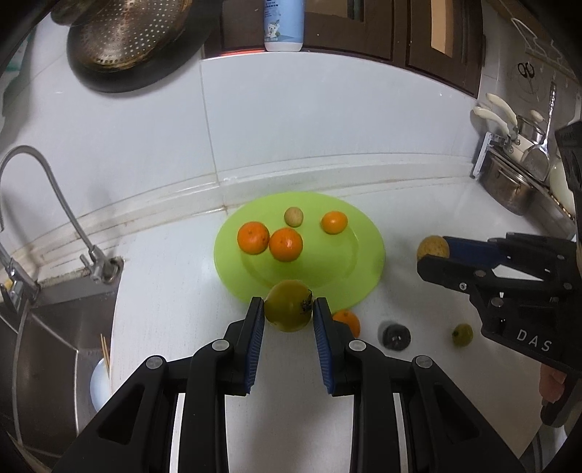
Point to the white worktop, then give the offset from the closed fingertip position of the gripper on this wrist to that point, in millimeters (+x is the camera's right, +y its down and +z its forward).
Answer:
[163, 310], offset (-147, 40, 97)

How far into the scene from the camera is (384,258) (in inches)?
10.01

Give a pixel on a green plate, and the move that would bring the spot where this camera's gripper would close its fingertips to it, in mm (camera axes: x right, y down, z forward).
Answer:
(360, 276), offset (82, -2, 112)

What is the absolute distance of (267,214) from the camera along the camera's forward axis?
325mm

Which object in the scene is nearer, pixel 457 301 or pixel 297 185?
pixel 457 301

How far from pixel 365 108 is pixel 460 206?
29.6 cm

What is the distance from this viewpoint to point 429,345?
19.1cm

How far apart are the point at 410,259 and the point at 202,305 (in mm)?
274

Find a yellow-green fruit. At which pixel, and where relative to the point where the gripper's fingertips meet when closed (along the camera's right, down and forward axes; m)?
[287, 310], offset (0.000, -0.003, -0.022)

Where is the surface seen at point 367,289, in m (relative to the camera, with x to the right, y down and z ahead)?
(0.085, 0.045, 0.226)

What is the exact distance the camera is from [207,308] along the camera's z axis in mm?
232

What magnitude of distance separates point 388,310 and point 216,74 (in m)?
0.37

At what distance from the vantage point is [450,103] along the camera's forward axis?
326mm

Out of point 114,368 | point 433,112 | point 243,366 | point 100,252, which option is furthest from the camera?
point 433,112

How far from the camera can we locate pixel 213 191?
33.4 cm

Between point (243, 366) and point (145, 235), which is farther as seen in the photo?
point (145, 235)

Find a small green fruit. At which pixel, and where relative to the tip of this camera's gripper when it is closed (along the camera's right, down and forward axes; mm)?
[462,334], offset (188, 60, 43)

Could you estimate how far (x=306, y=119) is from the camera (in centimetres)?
30.7

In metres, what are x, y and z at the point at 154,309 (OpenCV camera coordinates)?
(-0.161, 0.075, 0.226)

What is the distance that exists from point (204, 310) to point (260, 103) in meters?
0.28

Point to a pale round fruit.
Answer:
(293, 215)

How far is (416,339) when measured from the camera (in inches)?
7.78

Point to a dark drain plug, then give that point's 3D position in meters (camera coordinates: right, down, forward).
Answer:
[394, 336], at (0.100, 0.084, 0.182)
